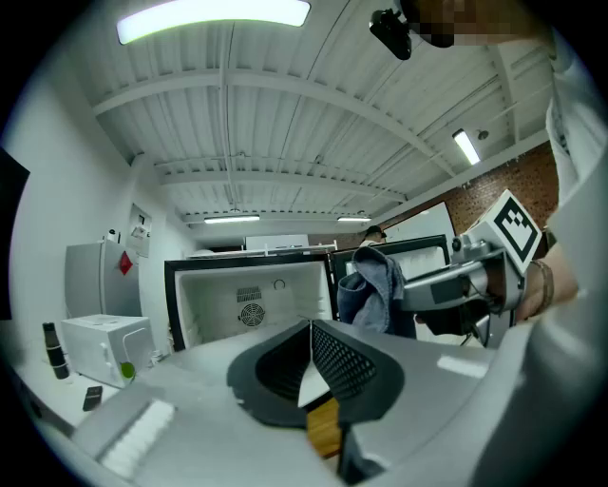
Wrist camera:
What depth does the camera see the spot at (x=418, y=185) at? I need it in m. 3.10 m.
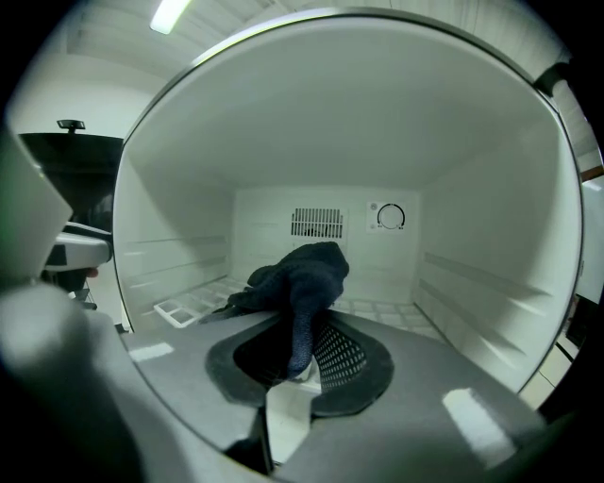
What depth does the camera see the spot at (x=393, y=184) at? I need it in m. 0.19 m.
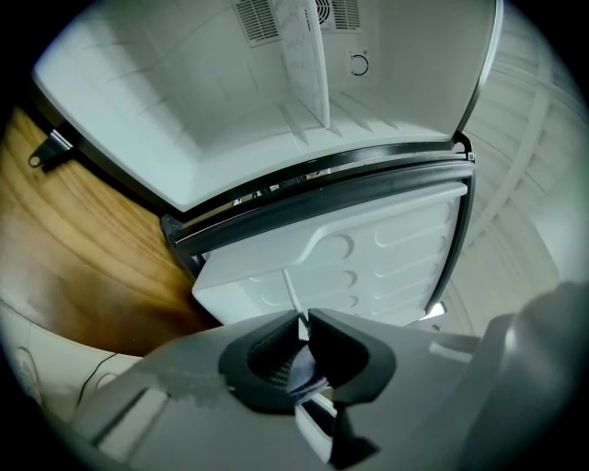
What depth does the camera see the spot at (x=271, y=192) at? I need it in m. 0.14 m.
